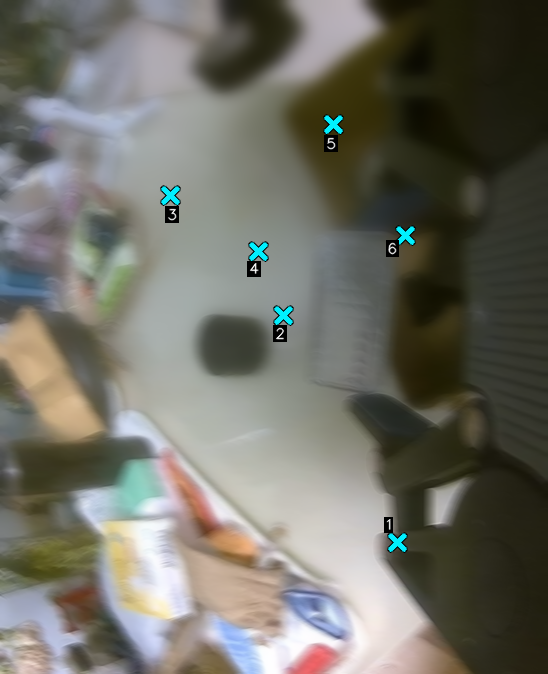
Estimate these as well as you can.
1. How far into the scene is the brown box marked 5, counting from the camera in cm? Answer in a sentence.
In this image, the depth of the brown box marked 5 is roughly 28.0cm.
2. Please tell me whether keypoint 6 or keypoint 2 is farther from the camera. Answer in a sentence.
Comparing keypoint 2 and keypoint 6, the more distant object is keypoint 2.
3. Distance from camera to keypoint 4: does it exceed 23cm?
yes
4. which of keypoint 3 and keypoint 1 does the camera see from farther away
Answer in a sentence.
Looking at keypoint 3 and keypoint 1, the one further back is keypoint 3.
